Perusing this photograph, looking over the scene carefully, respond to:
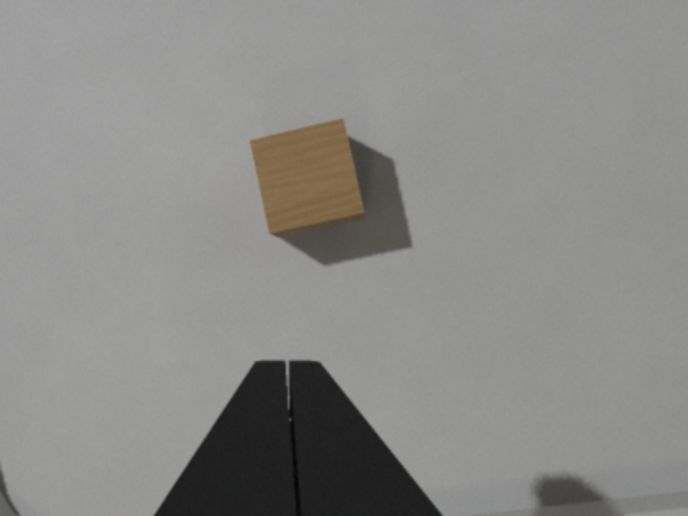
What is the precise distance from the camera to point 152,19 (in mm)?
291

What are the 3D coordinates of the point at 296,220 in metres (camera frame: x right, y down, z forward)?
(-0.015, -0.012, 0.257)

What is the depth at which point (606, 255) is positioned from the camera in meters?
0.284

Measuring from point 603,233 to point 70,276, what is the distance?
7.53 inches

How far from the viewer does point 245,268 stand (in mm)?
288

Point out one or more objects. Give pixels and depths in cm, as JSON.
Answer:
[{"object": "block", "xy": [307, 179], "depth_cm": 25.7}, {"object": "tray", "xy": [486, 97], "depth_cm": 28.7}]

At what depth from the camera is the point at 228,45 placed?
0.290 metres

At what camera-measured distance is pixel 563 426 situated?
0.284 metres

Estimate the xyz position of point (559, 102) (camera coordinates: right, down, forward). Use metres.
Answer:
(0.074, -0.055, 0.286)

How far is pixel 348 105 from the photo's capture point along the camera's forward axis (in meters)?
0.288

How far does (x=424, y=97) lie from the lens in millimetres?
288

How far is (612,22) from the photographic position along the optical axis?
0.286 meters
